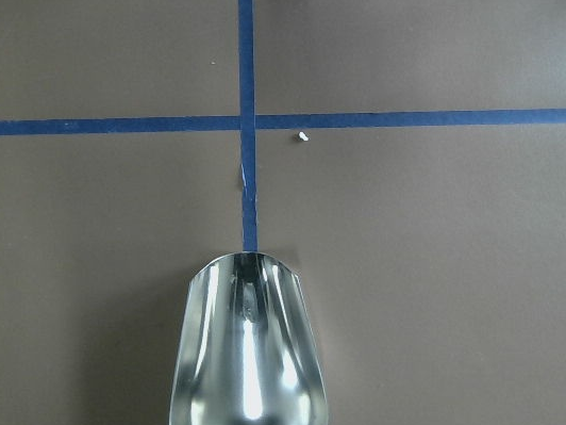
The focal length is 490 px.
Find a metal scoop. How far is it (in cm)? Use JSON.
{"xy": [247, 366], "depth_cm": 31.1}
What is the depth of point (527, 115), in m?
0.343
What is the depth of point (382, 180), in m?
0.340
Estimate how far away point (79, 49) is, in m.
0.334
